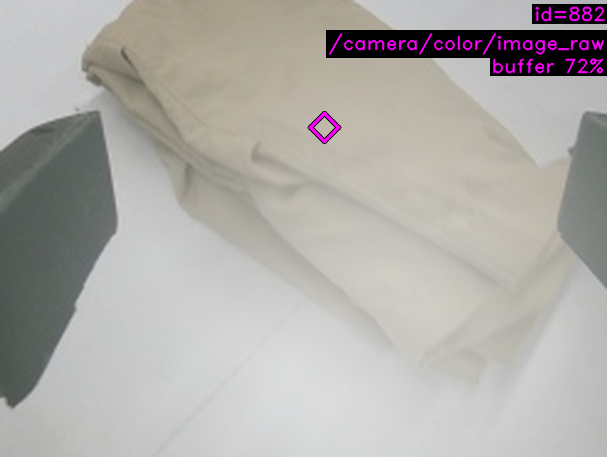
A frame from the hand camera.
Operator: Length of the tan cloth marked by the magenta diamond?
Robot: 24.7 centimetres.
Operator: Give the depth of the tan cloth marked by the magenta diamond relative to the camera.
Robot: 22.7 centimetres.
